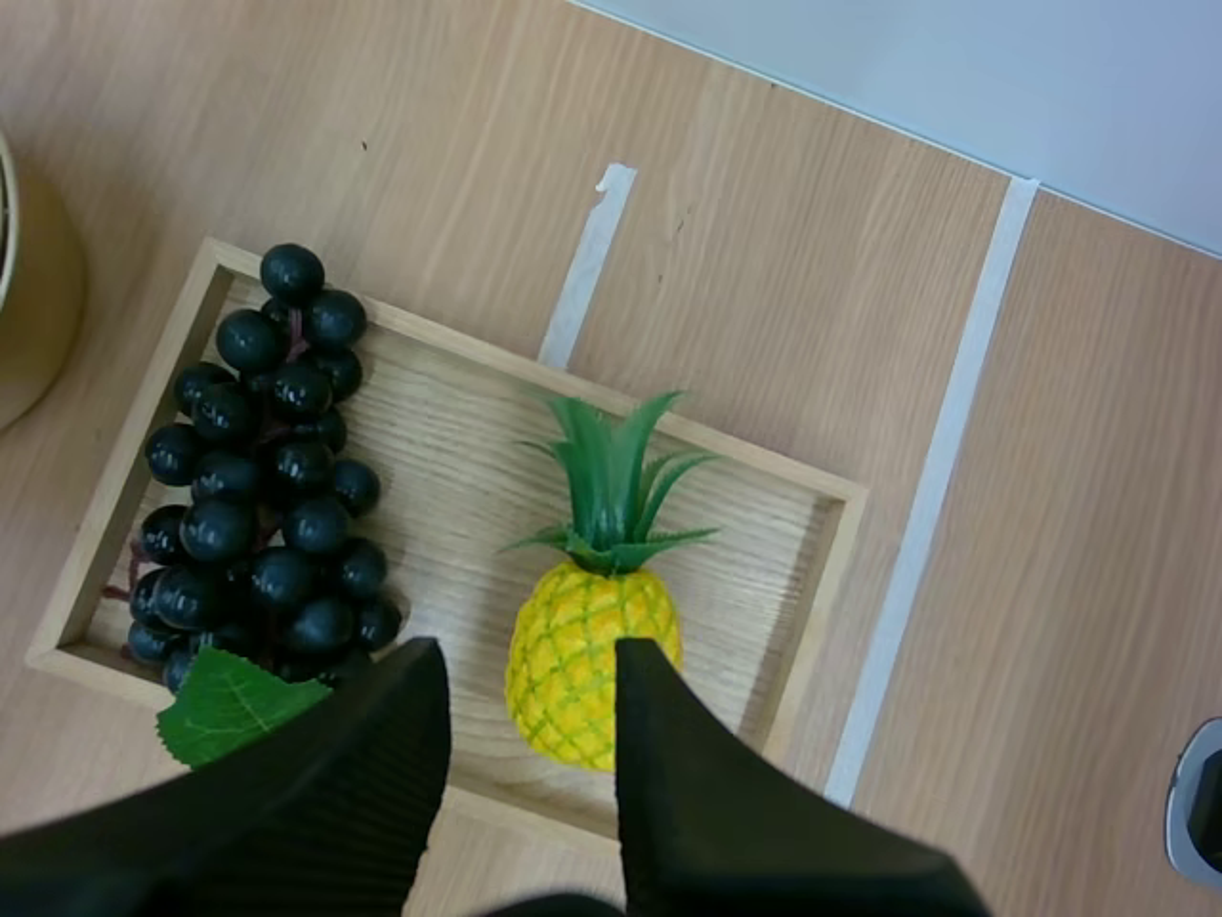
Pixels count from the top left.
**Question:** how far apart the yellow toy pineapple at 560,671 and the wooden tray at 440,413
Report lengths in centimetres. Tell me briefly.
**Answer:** Estimated: 11.1 cm.

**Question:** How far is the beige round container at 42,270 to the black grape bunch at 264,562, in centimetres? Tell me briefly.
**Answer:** Somewhere around 12.9 cm.

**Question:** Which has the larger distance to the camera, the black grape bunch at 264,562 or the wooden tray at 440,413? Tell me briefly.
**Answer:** The wooden tray is the farther one.

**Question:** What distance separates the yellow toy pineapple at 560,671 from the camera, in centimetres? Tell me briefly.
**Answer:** 22.7 cm.

